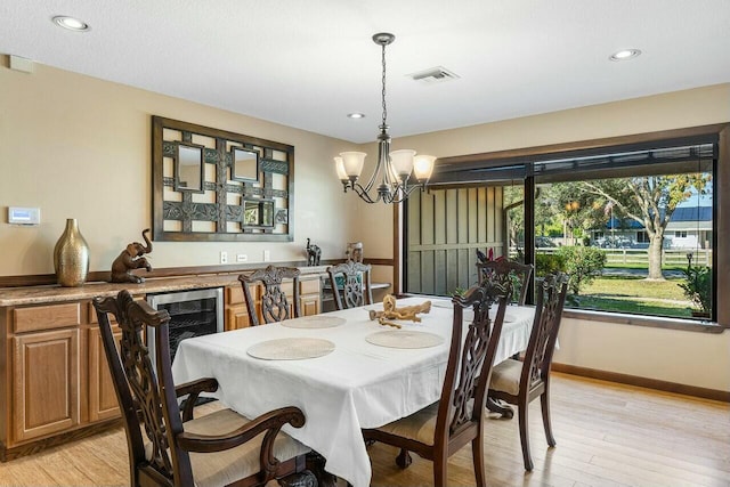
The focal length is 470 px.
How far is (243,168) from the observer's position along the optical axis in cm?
449

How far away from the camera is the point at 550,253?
4.64 m

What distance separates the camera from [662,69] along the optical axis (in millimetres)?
3262

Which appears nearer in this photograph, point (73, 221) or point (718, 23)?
point (718, 23)

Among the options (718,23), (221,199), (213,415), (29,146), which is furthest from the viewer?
(221,199)

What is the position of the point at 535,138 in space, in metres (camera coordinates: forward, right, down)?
(4.49, 1.64, -1.01)

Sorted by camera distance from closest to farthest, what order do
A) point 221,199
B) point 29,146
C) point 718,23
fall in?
point 718,23 → point 29,146 → point 221,199

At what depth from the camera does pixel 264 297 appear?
3.03 meters

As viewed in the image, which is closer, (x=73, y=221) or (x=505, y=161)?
(x=73, y=221)

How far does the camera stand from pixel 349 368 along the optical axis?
72.1 inches

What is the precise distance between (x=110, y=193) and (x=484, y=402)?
3073mm

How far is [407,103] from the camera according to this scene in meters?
4.11

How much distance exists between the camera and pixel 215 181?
422 centimetres

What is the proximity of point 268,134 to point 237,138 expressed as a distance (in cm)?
41

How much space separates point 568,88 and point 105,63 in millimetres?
3409

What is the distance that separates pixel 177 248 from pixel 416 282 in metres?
2.77

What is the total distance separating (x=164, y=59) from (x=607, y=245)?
4.00 metres

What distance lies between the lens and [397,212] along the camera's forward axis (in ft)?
18.3

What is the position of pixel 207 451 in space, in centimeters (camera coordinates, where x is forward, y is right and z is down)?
(144, -49, 64)

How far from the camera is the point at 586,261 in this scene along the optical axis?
446 centimetres

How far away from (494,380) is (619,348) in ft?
6.74

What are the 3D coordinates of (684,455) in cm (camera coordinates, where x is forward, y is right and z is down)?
(272, 186, 124)

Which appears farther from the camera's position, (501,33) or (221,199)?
(221,199)
